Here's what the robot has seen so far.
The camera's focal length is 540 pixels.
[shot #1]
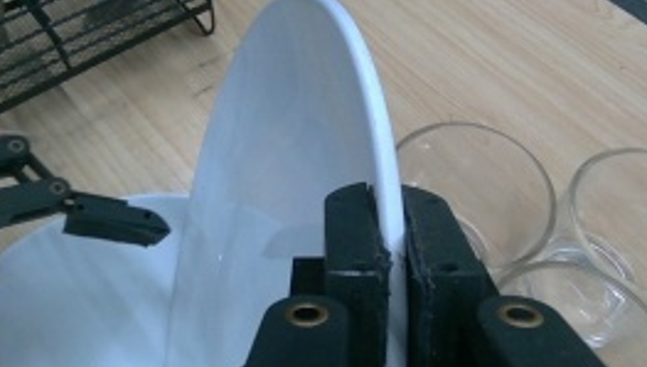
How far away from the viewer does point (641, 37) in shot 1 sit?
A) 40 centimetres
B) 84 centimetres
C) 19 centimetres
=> A) 40 centimetres
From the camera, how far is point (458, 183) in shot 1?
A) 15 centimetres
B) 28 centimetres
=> B) 28 centimetres
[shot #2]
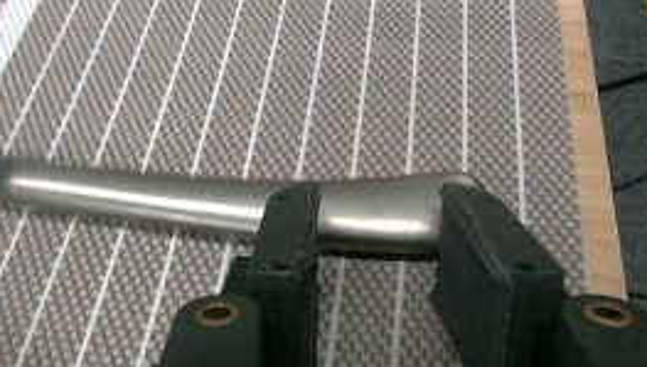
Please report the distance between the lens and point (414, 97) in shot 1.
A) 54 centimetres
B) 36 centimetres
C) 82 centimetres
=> B) 36 centimetres
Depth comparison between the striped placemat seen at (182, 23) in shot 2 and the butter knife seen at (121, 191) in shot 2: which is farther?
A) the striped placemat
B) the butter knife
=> A) the striped placemat
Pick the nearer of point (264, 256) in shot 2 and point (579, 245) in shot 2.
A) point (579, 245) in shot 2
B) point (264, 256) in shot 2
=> B) point (264, 256) in shot 2
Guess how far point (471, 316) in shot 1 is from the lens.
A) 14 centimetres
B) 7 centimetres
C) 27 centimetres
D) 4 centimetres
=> B) 7 centimetres
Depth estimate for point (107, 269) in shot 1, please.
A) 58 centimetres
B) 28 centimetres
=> B) 28 centimetres
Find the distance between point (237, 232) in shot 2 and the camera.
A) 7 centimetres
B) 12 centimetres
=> B) 12 centimetres
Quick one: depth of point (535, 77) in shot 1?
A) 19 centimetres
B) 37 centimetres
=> B) 37 centimetres
